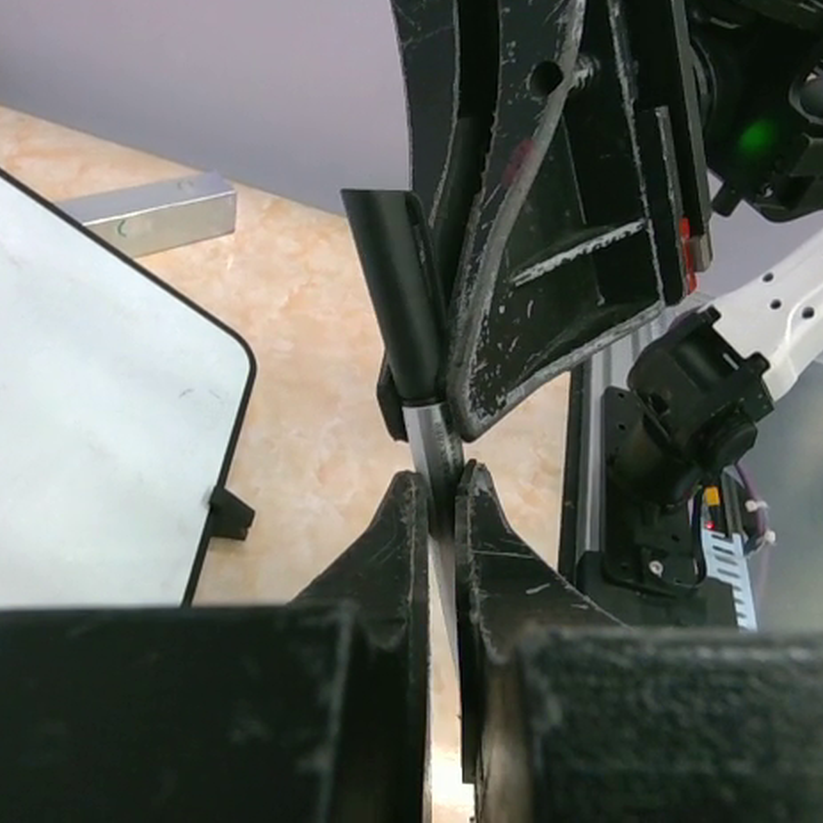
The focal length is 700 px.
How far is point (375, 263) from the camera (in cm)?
13.0
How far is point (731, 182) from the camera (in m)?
0.27
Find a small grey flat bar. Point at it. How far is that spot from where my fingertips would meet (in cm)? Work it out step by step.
Where the fingertips would meet: at (447, 487), depth ≈ 14.9 cm
Small grey flat bar: at (151, 210), depth ≈ 57.5 cm
Ahead = object depth − fingertip depth = 57.5 − 14.9 = 42.6 cm
Right of the fingertips ≈ -24.3 cm
Down from the fingertips ≈ -17.5 cm
Straight-line distance = √(ahead² + right² + down²) = √(42.6² + (-24.3)² + (-17.5)²) = 52.1 cm
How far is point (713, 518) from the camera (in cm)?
54.9
